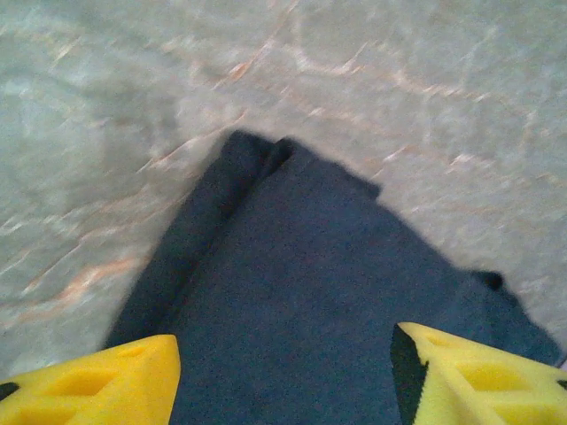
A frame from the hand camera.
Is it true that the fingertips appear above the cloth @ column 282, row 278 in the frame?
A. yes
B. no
B.
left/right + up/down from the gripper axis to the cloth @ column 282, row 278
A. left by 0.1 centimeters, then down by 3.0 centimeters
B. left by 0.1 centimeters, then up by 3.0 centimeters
A.
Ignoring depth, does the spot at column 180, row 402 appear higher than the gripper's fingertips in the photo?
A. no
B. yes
A.
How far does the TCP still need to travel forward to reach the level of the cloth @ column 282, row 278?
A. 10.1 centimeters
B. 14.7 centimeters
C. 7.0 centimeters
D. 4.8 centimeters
C.
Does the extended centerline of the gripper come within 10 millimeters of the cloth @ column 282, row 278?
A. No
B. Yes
A.
